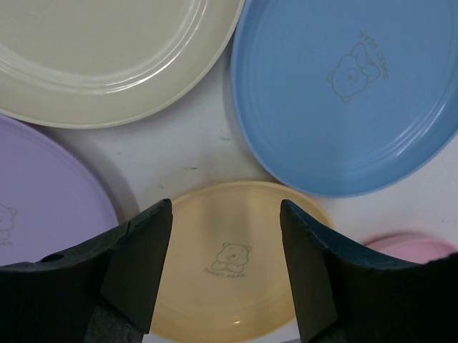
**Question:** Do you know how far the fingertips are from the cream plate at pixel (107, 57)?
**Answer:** ~11.9 cm

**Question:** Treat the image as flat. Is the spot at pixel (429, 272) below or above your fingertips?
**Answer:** below

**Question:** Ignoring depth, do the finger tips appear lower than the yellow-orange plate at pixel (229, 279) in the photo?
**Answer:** no

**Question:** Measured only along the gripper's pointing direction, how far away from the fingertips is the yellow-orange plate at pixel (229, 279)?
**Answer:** ~1.6 cm

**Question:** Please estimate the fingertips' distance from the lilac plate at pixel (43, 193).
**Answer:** ~15.1 cm

